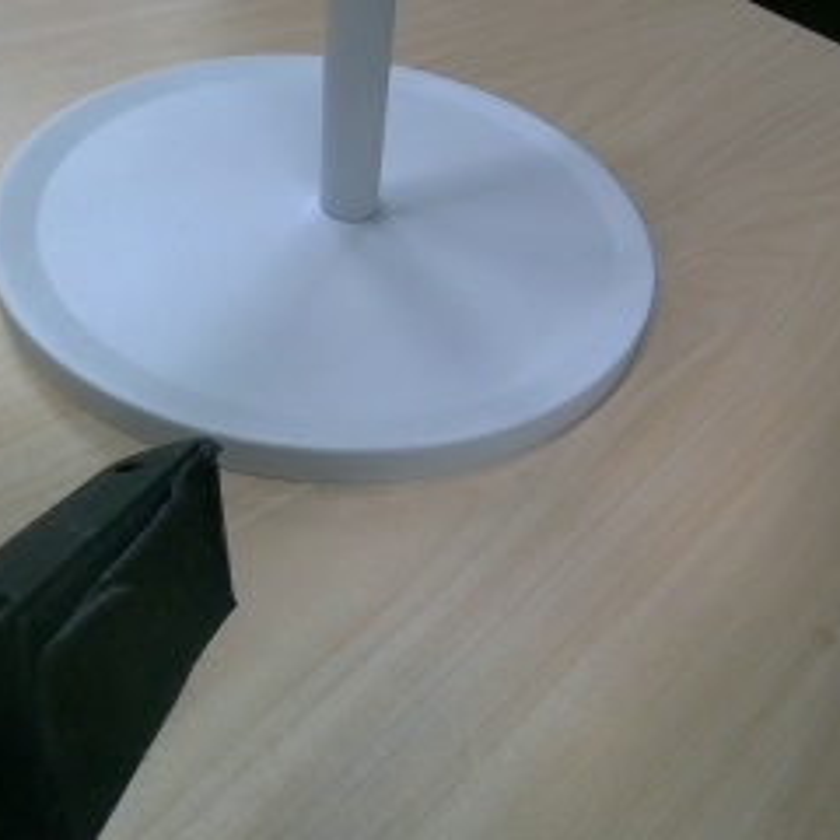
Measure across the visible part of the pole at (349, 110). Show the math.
True span ≈ 1.7 cm
Edges: (324, 109), (384, 112)
Apparent span = √((384 − 324)² + (112 − 109)²) = 60 px
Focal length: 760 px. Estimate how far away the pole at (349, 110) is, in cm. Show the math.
Depth = focal length × true span ÷ apparent span = 760 × 1.7 ÷ 60 = 21.5 cm
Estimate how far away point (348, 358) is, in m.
0.208
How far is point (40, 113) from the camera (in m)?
0.275
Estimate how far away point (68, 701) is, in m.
0.060
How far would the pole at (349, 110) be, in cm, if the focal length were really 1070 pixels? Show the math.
Depth = focal length × true span ÷ apparent span = 1070 × 1.7 ÷ 60 = 30.3 cm
